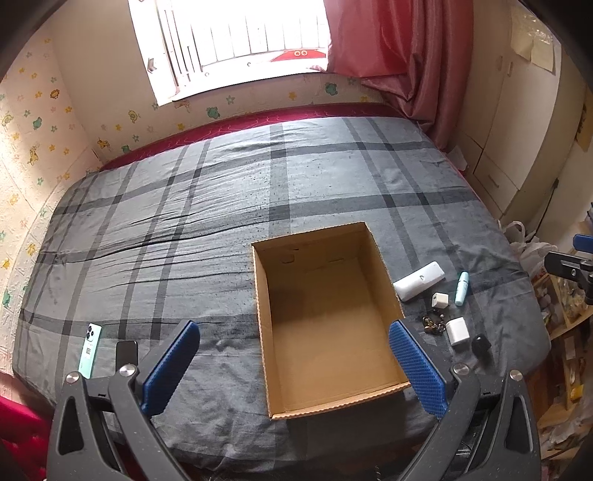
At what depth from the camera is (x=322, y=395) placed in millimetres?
345

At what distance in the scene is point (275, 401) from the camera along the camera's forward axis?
0.947 feet

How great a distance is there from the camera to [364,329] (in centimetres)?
40.2

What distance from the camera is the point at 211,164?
0.771 metres

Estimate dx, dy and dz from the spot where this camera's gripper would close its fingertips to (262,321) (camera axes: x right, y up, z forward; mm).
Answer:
(-45, -64, 200)

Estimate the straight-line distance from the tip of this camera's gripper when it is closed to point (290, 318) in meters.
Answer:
0.316

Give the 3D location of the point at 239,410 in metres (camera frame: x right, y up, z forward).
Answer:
(-0.092, -0.273, 0.327)

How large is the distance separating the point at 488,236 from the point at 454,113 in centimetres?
108.2

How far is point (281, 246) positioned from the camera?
417 millimetres

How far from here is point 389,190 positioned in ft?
1.993

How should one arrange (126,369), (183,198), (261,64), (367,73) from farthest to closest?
(261,64) → (367,73) → (183,198) → (126,369)

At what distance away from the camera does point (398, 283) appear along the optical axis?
43.4 centimetres

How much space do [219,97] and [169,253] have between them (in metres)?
1.005

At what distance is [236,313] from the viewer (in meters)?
0.451

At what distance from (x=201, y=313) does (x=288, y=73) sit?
4.021 feet

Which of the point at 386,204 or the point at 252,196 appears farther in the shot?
the point at 252,196

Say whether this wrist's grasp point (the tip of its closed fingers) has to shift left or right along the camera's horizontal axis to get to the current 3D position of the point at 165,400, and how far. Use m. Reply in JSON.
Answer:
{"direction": "left", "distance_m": 0.051}

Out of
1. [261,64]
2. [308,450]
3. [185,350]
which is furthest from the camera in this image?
[261,64]

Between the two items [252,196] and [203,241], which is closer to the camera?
[203,241]

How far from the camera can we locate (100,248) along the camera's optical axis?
24.34 inches

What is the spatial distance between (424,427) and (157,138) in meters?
1.778

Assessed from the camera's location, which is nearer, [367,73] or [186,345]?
[186,345]

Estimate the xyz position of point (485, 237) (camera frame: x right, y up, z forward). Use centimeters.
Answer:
(53.9, 5.0, 46.6)

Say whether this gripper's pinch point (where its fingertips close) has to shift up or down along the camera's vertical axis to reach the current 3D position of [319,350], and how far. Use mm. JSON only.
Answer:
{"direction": "down", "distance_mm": 139}

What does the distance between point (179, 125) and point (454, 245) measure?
1.496 meters

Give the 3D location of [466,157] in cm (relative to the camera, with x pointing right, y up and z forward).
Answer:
(114.0, 64.9, 107.0)

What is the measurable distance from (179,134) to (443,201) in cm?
137.9
